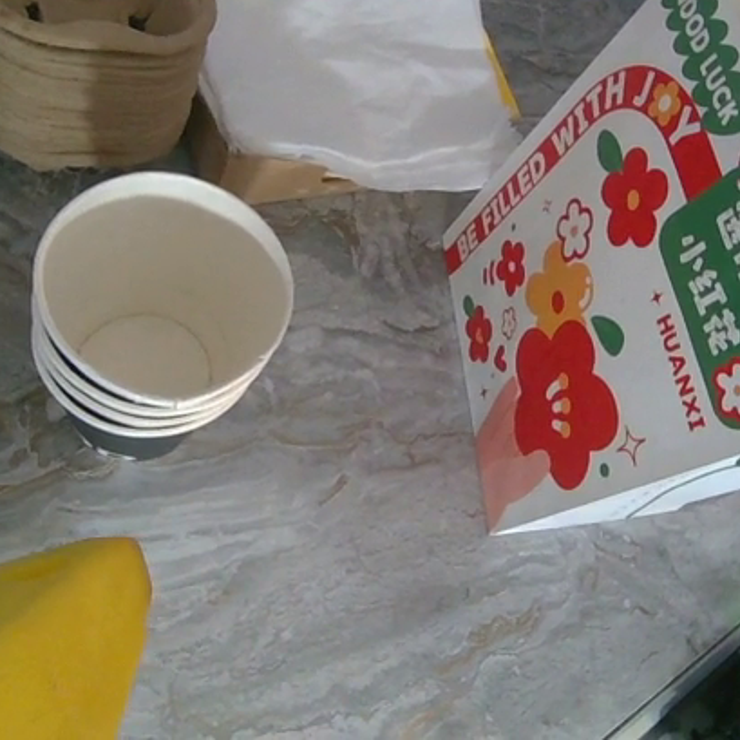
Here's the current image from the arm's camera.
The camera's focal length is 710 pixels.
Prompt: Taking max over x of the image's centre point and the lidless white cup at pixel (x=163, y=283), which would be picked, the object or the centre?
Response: the centre

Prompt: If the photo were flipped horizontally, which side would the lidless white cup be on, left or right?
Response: right

